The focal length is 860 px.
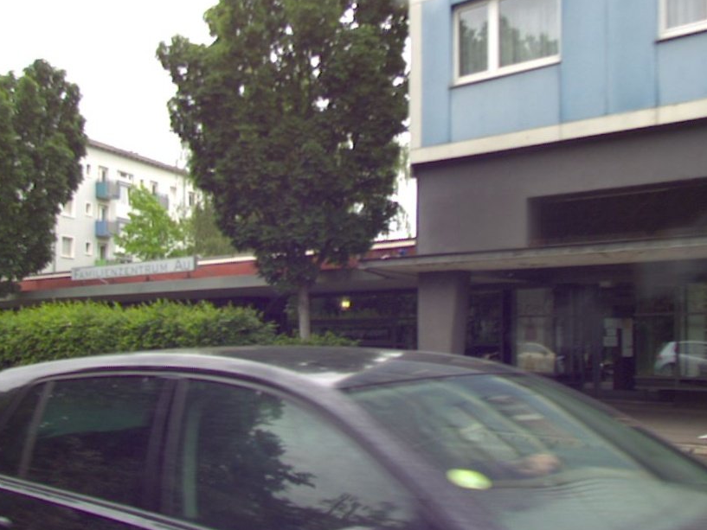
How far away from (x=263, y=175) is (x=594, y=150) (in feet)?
21.6

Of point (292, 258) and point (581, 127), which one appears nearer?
point (581, 127)

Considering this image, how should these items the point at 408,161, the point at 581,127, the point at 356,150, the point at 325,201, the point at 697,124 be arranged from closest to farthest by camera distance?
the point at 697,124 < the point at 581,127 < the point at 408,161 < the point at 356,150 < the point at 325,201

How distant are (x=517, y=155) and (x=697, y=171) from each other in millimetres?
3012

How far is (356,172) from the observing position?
62.2 ft

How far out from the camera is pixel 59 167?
27153 mm

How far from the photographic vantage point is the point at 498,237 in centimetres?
2037

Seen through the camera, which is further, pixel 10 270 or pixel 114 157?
pixel 114 157

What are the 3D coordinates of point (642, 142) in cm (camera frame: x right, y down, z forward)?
(449, -186, 1398)

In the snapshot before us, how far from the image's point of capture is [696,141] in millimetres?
13460

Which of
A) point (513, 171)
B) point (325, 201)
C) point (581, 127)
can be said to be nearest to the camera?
point (581, 127)

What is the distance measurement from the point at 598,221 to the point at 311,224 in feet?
20.1

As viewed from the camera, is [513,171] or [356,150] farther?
[356,150]

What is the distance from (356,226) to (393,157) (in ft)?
5.67

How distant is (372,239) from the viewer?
63.8 ft

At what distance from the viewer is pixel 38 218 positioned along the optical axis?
94.2ft

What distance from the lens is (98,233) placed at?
61400 mm

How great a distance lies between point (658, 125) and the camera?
1361 centimetres

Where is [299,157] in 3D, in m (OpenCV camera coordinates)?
(-1.23, -2.33, 19.50)

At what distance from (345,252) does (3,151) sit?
544 inches

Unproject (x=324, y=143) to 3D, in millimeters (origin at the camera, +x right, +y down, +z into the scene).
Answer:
(-612, -2394, 17826)

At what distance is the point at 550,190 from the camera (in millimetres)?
14854

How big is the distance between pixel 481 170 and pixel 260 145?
5.13 meters
